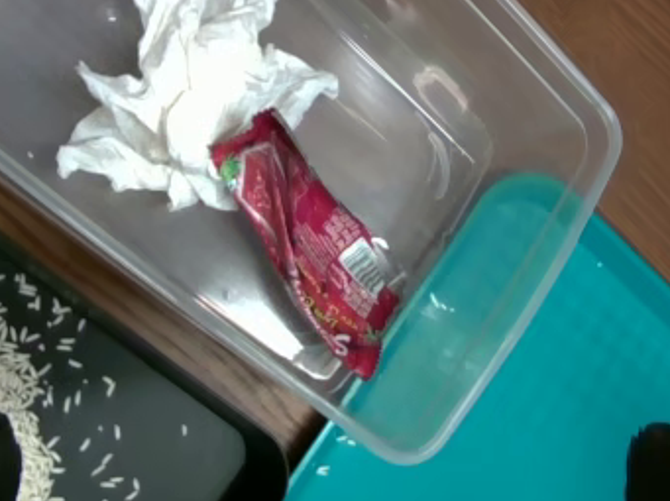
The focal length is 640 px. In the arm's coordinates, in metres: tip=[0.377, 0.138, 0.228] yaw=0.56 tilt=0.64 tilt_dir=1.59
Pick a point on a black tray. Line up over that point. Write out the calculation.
Black tray: pixel (209, 472)
Spot straight below the gripper: (151, 326)
Error right in the picture ≈ 0.030 m
Error up in the picture ≈ -0.073 m
Picture right, in the arm's axes = (cos(yaw), sin(yaw)) = (cos(0.56), sin(0.56)) = (0.847, 0.531)
Picture up, in the arm's axes = (-sin(yaw), cos(yaw)) = (-0.531, 0.847)
Move = error right × picture right + error up × picture up = 0.030 × (0.847, 0.531) + (-0.073) × (-0.531, 0.847) = (0.064, -0.046) m
Goal = tip + move = (0.377, 0.138) + (0.064, -0.046) = (0.441, 0.092) m
Distance to move = √(0.064² + (-0.046)²) = 0.079 m
Lined up before the move (within 0.02 m)? 0.079 ≥ 0.02, so no
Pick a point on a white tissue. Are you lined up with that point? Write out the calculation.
White tissue: pixel (213, 79)
Spot straight below the gripper: (151, 326)
Error right in the picture ≈ 0.016 m
Error up in the picture ≈ 0.109 m
Picture right, in the arm's axes = (cos(yaw), sin(yaw)) = (cos(0.56), sin(0.56)) = (0.847, 0.531)
Picture up, in the arm's axes = (-sin(yaw), cos(yaw)) = (-0.531, 0.847)
Move = error right × picture right + error up × picture up = 0.016 × (0.847, 0.531) + 0.109 × (-0.531, 0.847) = (-0.044, 0.101) m
Goal = tip + move = (0.377, 0.138) + (-0.044, 0.101) = (0.333, 0.239) m
Distance to move = √((-0.044)² + 0.101²) = 0.110 m
Lined up (within 0.02 m)? 0.110 ≥ 0.02, so no
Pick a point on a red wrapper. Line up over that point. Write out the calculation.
Red wrapper: pixel (317, 240)
Spot straight below the gripper: (151, 326)
Error right in the picture ≈ 0.073 m
Error up in the picture ≈ 0.043 m
Picture right, in the arm's axes = (cos(yaw), sin(yaw)) = (cos(0.56), sin(0.56)) = (0.847, 0.531)
Picture up, in the arm's axes = (-sin(yaw), cos(yaw)) = (-0.531, 0.847)
Move = error right × picture right + error up × picture up = 0.073 × (0.847, 0.531) + 0.043 × (-0.531, 0.847) = (0.039, 0.075) m
Goal = tip + move = (0.377, 0.138) + (0.039, 0.075) = (0.416, 0.213) m
Distance to move = √(0.039² + 0.075²) = 0.085 m
Lined up before the move (within 0.02 m)? 0.085 ≥ 0.02, so no
